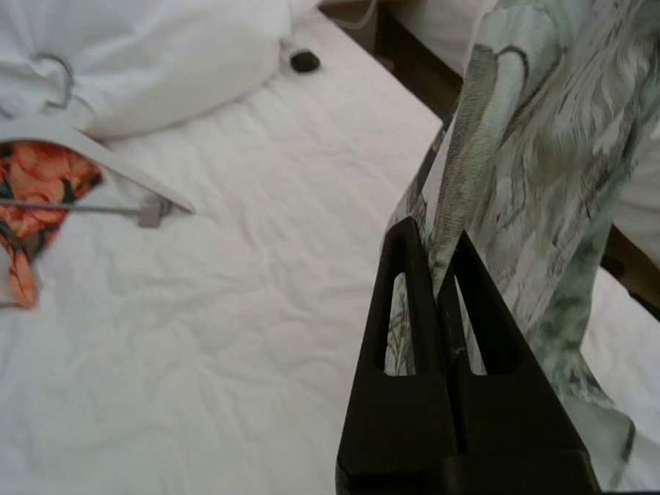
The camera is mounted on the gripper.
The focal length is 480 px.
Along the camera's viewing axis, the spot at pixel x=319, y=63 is 0.99 m out.
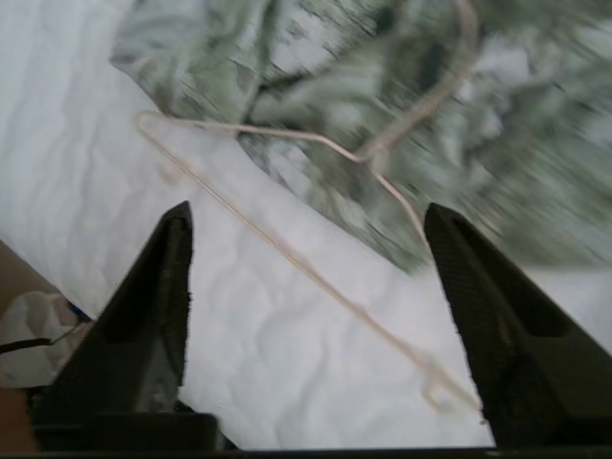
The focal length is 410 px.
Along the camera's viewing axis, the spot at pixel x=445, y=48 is 0.23 m out.
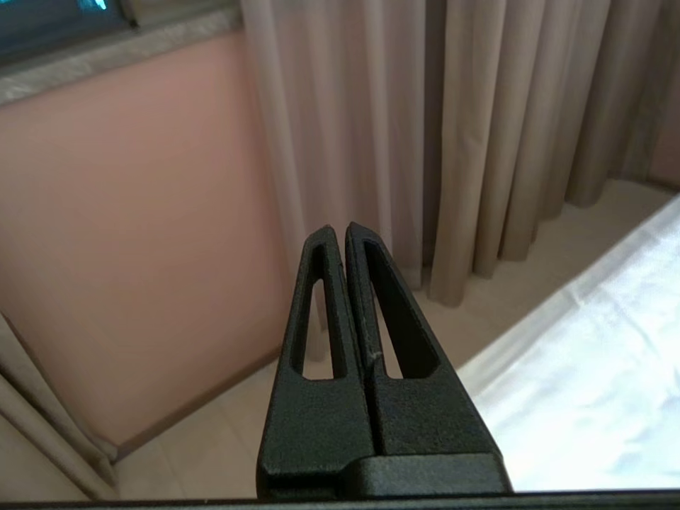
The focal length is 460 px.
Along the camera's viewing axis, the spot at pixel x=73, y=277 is 0.99 m out.
